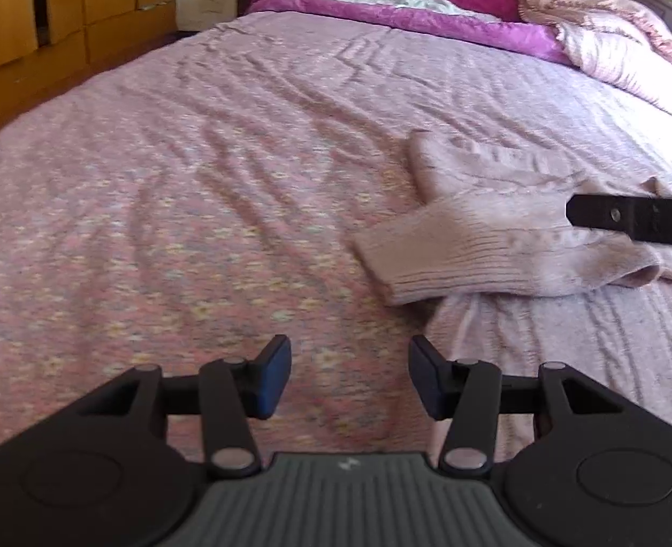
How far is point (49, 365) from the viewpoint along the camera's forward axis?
0.165 metres

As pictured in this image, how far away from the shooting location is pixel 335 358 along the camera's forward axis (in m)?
0.190

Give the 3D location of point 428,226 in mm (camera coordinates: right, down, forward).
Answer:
(56, -28, 235)

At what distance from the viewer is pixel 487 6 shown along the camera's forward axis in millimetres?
1222

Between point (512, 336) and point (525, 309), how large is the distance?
2.6 cm

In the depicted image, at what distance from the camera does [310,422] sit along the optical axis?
165 millimetres

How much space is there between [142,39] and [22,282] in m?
2.414

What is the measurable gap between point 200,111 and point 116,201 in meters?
0.189

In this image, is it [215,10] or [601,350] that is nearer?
[601,350]

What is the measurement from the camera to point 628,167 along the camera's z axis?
1.382ft

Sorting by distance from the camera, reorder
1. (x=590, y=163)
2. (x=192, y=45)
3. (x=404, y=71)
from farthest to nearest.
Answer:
(x=192, y=45) → (x=404, y=71) → (x=590, y=163)

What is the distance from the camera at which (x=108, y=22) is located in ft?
5.207

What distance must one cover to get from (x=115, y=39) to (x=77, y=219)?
2.190m

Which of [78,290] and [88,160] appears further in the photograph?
[88,160]

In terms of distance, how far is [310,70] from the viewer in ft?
1.822

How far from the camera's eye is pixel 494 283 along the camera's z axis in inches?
8.24

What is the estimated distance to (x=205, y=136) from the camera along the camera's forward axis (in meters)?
0.353

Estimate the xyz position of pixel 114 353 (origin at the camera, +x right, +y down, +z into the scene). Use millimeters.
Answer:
(-111, 42, 175)

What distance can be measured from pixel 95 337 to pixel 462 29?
119.9 cm

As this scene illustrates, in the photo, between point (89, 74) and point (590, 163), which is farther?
point (89, 74)

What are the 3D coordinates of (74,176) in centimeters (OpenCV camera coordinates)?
(-22.8, -7.9, 28.3)

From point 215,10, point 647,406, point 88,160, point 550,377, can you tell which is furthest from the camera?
point 215,10

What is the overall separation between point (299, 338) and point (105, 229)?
0.159m
